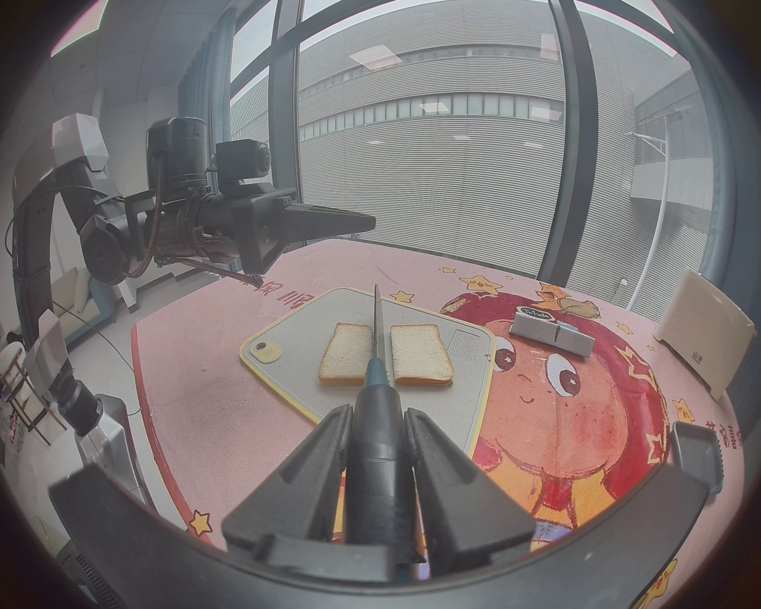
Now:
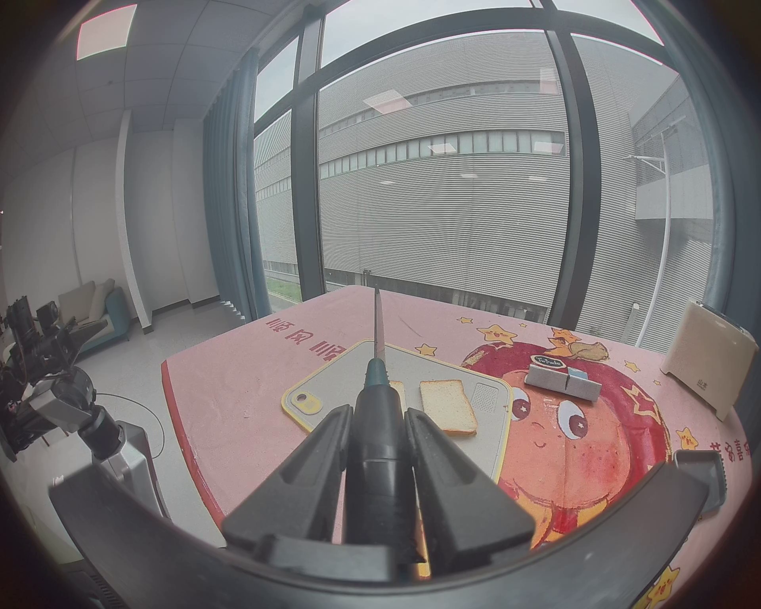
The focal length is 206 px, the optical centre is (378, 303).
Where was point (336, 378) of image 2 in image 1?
[301, 325]
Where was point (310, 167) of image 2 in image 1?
[290, 128]
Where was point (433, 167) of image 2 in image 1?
[425, 127]
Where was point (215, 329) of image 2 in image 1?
hidden
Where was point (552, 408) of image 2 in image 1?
[540, 361]
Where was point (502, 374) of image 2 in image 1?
[485, 322]
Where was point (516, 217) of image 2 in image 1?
[507, 181]
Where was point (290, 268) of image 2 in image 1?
hidden
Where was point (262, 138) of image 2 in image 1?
[240, 102]
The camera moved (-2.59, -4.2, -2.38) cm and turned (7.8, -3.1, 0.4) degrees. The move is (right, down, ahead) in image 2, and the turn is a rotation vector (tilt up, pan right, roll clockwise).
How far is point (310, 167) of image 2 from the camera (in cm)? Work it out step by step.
Match in image 1: (290, 128)
Lens distortion: too large to triangulate
Depth by eye ≈ 115.4 cm
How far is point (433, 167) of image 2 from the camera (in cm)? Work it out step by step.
Match in image 1: (425, 127)
Lens distortion: too large to triangulate
Depth by eye ≈ 81.3 cm
